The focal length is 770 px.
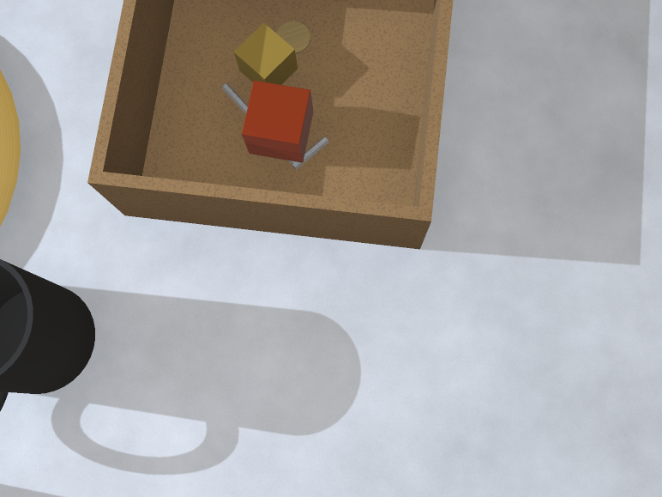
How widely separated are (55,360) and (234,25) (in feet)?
0.85

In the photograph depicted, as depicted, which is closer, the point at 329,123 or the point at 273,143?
the point at 273,143

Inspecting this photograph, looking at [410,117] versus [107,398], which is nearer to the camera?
[107,398]

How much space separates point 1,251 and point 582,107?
0.41 meters

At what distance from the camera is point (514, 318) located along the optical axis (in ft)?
1.63

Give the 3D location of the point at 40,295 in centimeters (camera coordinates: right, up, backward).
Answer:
(-16.0, -2.6, -42.2)

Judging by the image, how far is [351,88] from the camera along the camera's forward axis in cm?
53.0

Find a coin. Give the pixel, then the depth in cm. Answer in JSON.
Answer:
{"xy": [295, 35], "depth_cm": 53.8}

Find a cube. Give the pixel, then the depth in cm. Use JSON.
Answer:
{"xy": [266, 57], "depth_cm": 50.6}

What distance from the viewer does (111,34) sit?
54.7 cm

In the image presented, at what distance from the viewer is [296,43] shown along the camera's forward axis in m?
0.54

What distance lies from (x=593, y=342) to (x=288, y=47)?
0.28 m

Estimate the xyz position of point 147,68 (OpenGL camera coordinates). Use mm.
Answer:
(-121, 119, -505)

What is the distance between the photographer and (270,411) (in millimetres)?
488

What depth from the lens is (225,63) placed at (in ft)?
1.76

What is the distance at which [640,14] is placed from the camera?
53.9 centimetres

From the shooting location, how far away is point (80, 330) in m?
0.47

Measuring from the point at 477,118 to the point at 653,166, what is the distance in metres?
0.12

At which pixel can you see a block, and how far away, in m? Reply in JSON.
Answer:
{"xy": [278, 121], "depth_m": 0.482}
